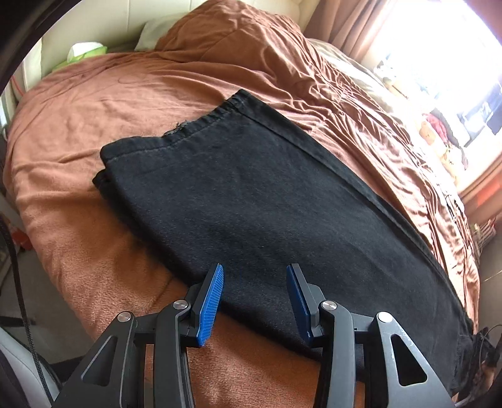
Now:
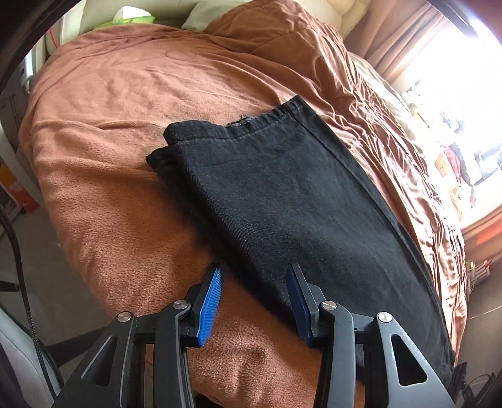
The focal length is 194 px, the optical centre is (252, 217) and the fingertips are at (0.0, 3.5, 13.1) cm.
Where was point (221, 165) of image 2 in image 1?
[152, 172]
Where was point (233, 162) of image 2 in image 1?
[166, 167]
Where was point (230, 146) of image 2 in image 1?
[163, 153]
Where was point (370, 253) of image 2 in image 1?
[336, 232]
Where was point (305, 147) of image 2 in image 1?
[248, 137]
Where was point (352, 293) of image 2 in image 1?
[314, 279]
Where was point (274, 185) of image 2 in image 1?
[209, 181]
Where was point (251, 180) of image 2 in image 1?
[183, 180]
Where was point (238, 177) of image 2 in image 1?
[169, 180]
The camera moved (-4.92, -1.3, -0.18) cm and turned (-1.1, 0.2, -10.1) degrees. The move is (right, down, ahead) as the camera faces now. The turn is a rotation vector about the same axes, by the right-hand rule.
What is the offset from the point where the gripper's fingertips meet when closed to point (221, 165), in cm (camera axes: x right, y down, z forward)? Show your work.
Match in image 1: (152, 172)
Lens distortion: too large to triangulate
Estimated depth ~ 13.6 cm
Right of the camera ~ -2.2 cm
Down from the camera ~ -3.8 cm
Offset = (right, down, depth) - fingertips = (-2.2, -3.8, 13.6) - (0.0, 3.5, 13.1) = (-2.2, -7.3, 0.5) cm
Between the fingers? no
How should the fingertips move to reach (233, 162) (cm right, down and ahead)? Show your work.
Match in image 1: (166, 167)
Lens distortion: too large to triangulate
Estimated depth ~ 14.8 cm
Right of the camera = (x - centre x) * depth / focal length = (233 - 252) * 14.8 / 194 = -1.4 cm
Down from the camera = (y - centre y) * depth / focal length = (162 - 217) * 14.8 / 194 = -4.2 cm
Offset = (right, down, depth) - fingertips = (-1.4, -4.2, 14.8) - (0.0, 3.5, 13.1) = (-1.4, -7.7, 1.7) cm
Between the fingers? no
